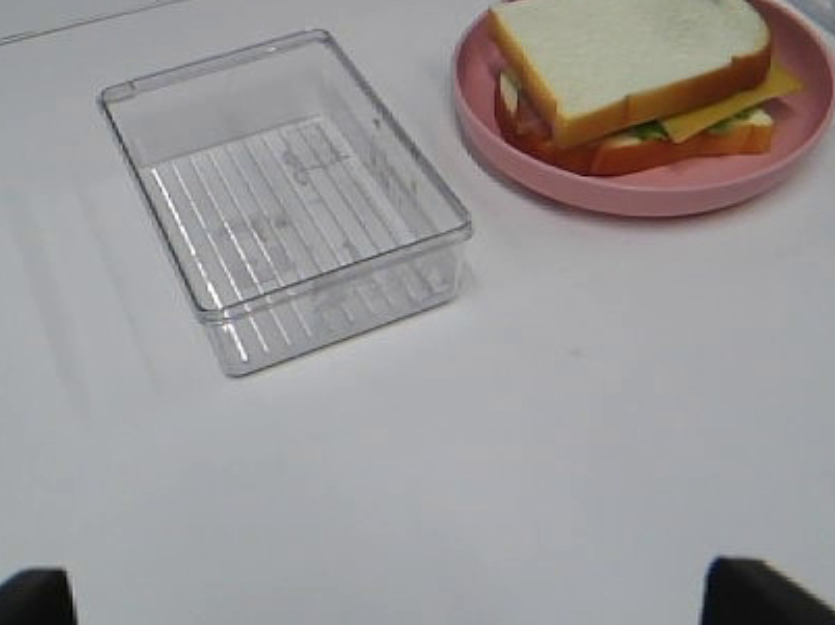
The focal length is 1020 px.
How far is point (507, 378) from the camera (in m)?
0.468
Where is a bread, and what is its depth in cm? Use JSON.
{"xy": [617, 52], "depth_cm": 54.1}
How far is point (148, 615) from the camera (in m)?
0.397
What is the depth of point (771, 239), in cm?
52.1
